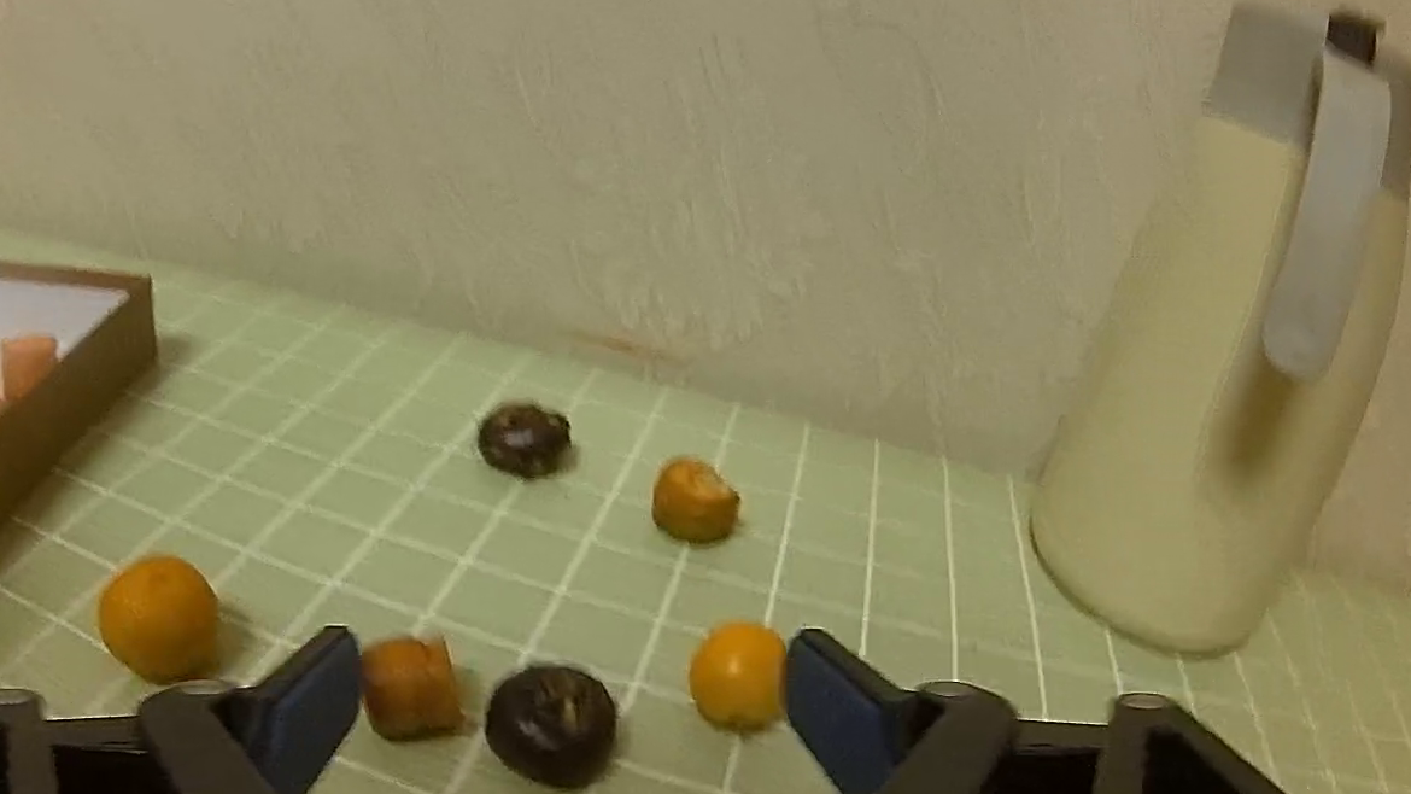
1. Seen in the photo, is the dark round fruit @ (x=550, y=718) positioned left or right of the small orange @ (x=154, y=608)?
Right
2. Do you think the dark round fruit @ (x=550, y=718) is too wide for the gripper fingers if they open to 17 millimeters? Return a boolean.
True
